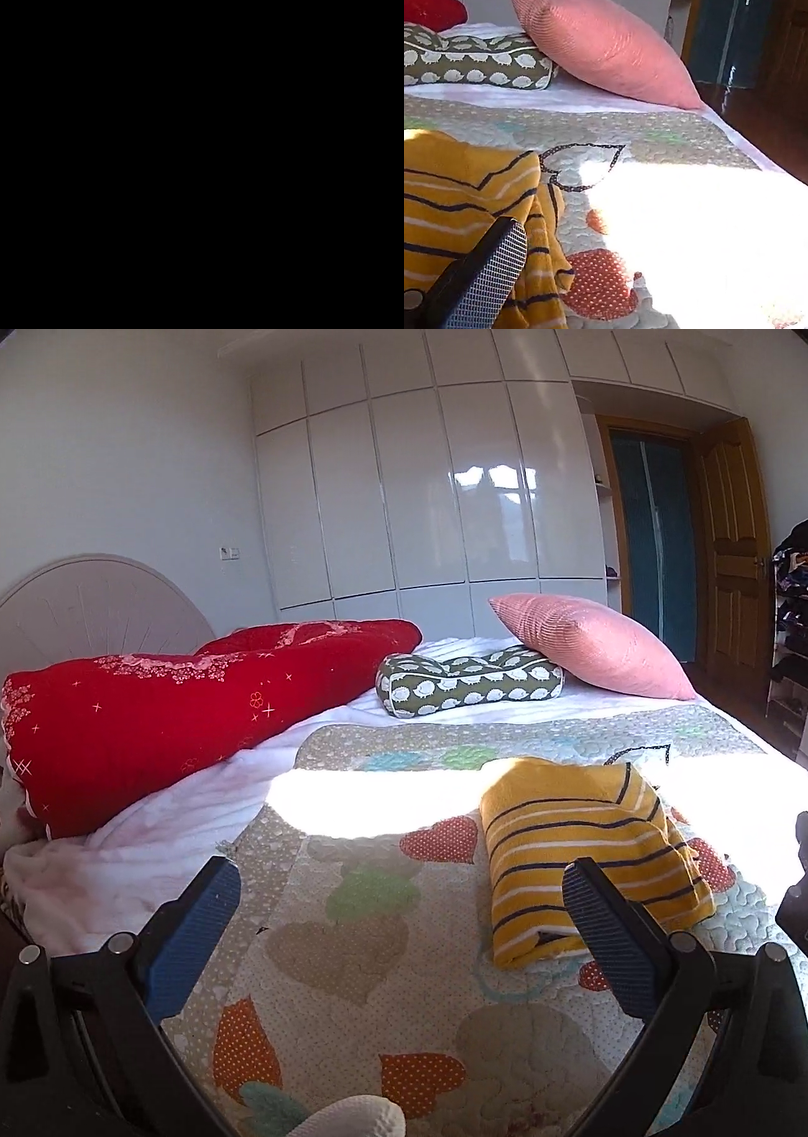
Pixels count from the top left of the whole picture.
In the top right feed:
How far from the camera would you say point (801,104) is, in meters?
approximately 2.457 m
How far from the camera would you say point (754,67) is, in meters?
approximately 3.165 m
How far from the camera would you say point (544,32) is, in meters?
approximately 0.601 m
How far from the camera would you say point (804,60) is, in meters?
approximately 2.431 m
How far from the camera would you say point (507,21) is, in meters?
approximately 2.094 m
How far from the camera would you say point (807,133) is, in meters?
approximately 2.345 m
